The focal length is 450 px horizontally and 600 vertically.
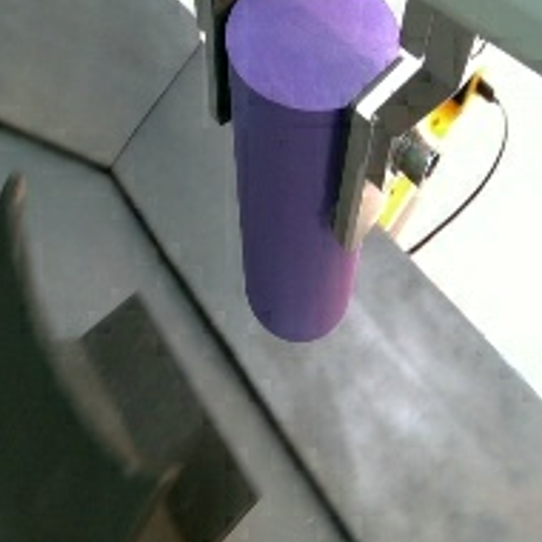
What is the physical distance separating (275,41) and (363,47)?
2.4 centimetres

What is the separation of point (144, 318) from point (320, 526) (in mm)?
169

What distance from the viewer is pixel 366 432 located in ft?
1.187

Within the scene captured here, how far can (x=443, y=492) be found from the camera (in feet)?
1.135

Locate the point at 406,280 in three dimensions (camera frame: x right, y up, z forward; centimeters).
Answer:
(13.3, -0.7, 44.1)

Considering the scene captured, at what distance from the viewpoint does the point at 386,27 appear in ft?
0.408

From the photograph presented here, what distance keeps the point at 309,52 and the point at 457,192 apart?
1.522ft

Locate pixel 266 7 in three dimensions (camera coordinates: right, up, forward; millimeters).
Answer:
(-1, 58, 127)

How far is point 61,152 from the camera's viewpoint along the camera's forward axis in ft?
1.411

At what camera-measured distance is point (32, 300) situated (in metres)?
0.167

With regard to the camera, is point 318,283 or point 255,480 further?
point 255,480

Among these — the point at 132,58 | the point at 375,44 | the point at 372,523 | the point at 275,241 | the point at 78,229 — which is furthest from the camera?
the point at 132,58

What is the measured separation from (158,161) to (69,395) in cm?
36.1

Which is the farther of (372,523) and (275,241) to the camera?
(372,523)

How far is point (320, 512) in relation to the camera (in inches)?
13.19

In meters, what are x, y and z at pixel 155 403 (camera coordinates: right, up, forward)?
(-0.063, -0.054, 0.245)

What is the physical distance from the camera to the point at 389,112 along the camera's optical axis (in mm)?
104

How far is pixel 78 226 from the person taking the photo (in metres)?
0.362

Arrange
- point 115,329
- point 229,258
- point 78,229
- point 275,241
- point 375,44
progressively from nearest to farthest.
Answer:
point 375,44
point 275,241
point 115,329
point 78,229
point 229,258

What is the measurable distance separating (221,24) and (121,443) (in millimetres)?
103

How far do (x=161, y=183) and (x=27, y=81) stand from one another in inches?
5.64

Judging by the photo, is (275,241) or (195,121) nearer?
(275,241)

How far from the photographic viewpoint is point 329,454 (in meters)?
0.350
